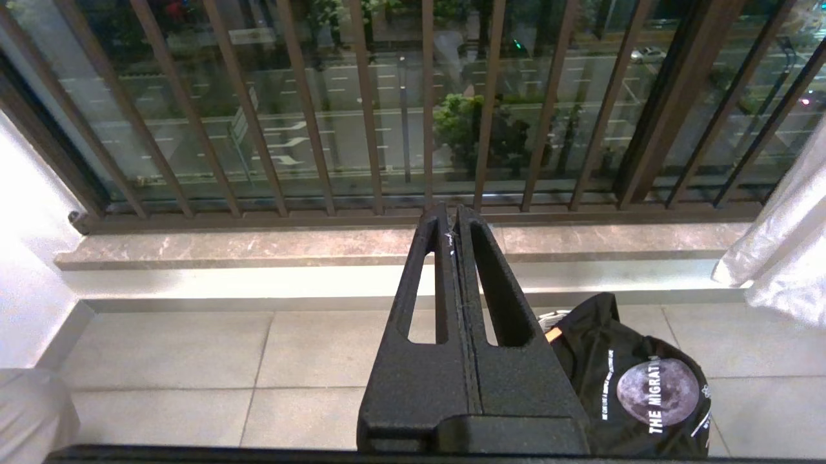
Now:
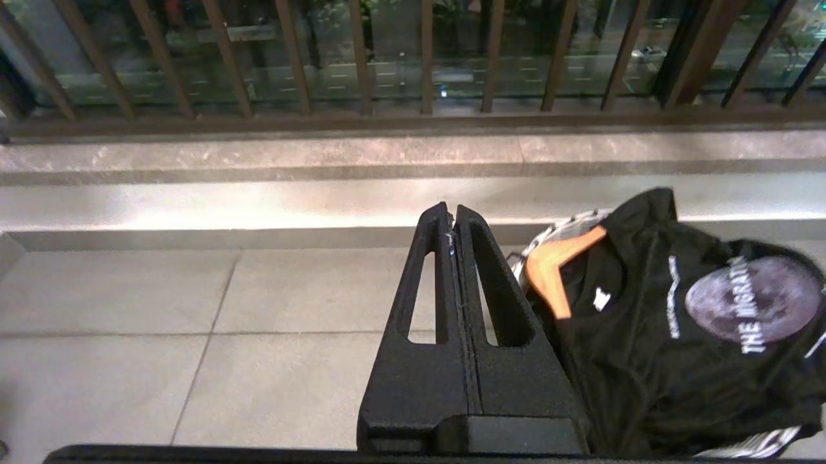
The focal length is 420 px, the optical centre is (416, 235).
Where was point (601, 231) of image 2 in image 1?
[559, 331]
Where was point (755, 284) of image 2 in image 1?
[663, 380]
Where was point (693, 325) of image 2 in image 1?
[620, 408]
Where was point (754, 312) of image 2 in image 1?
[659, 401]
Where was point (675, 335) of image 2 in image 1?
[605, 417]
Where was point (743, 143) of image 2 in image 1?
[683, 235]
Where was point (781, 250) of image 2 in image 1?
[680, 354]
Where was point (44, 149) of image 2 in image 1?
[119, 240]
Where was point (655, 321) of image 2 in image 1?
[592, 406]
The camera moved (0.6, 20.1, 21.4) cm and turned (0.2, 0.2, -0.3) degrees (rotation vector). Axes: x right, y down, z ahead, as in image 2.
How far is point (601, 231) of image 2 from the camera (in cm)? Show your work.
Same point in image 1: (559, 331)
Lens distortion: small
Without the rotation = (559, 331) rotated by (-0.2, -0.2, 0.3) degrees = (557, 333)
Disparity in y = 333 - 231 = 102 px
Pixels from centre = 333 - 235 = 98 px
Depth = (focal length * move down - pixels from centre * move ahead) / disparity = (420 * 20.1 - 98 * 21.4) / 102 = (8442 - 2097.2) / 102 = 6344.8 / 102 = 62.2 cm
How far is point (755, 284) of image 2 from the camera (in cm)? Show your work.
Same point in image 1: (663, 380)
Lens distortion: small
Without the rotation = (663, 380) rotated by (-0.2, -0.2, 0.3) degrees = (661, 383)
Disparity in y = 383 - 284 = 99 px
Pixels from centre = 383 - 235 = 148 px
Depth = (focal length * move down - pixels from centre * move ahead) / disparity = (420 * 20.1 - 148 * 21.4) / 99 = (8442 - 3167.2) / 99 = 5274.8 / 99 = 53.3 cm
